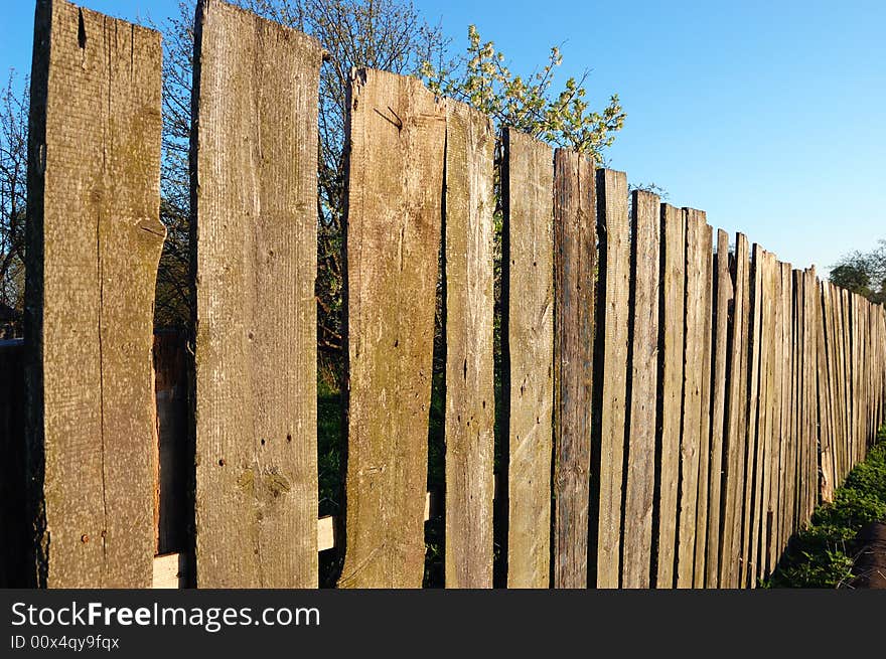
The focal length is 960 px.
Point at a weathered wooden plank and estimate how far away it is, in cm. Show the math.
Position in the image: (391, 323)
Edge pixels: (383, 585), (395, 77)
Size in the image = √((395 − 383)² + (585 − 77)²) = 508 px
True size ≈ 80.0 cm
Distance = focal length × true size ÷ size in the image = 960 × 80.0 ÷ 508 = 151.2 cm
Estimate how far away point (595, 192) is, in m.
1.957
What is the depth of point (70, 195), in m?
1.199
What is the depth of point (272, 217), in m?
1.358
